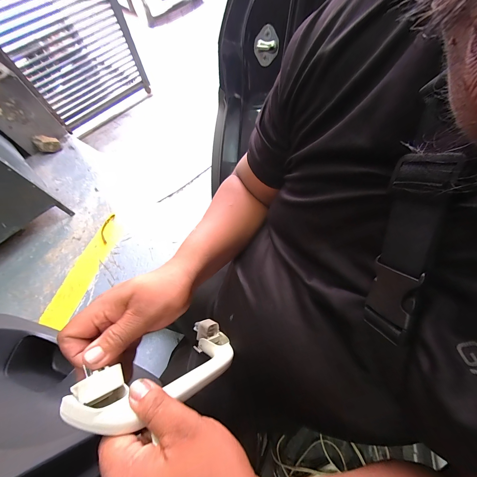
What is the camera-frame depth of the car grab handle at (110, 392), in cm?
24.7
